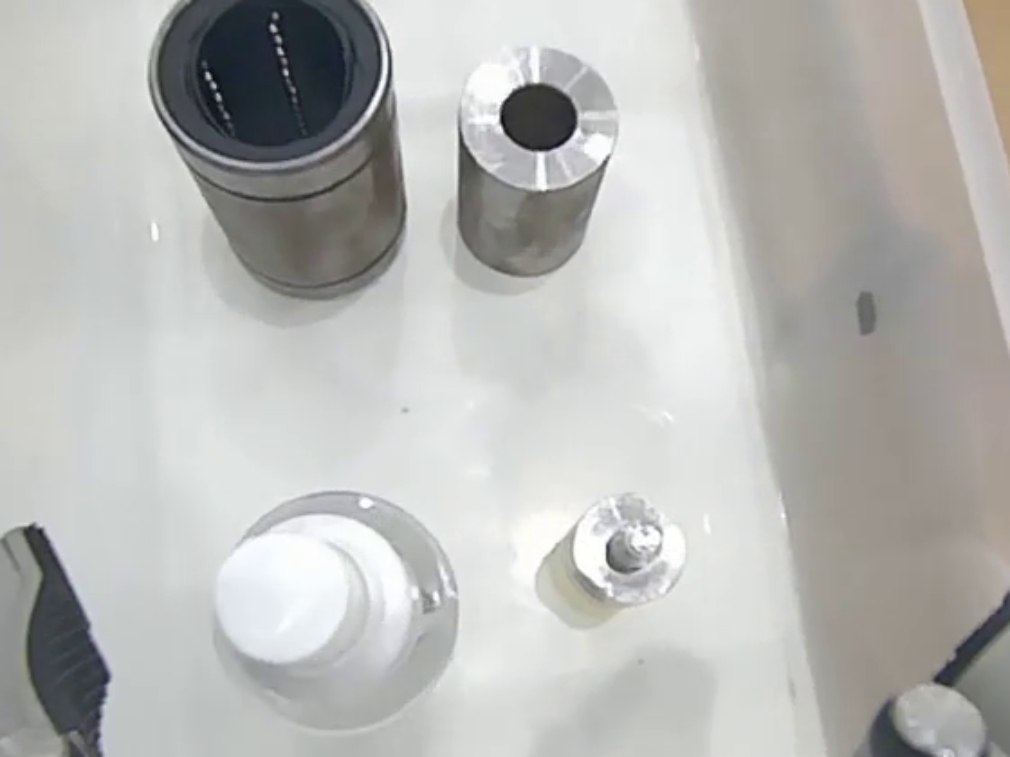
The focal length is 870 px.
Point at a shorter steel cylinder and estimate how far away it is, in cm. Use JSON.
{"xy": [536, 114], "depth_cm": 21.2}
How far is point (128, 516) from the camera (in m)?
0.231
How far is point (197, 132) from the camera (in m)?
0.181
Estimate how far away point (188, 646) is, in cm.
23.1
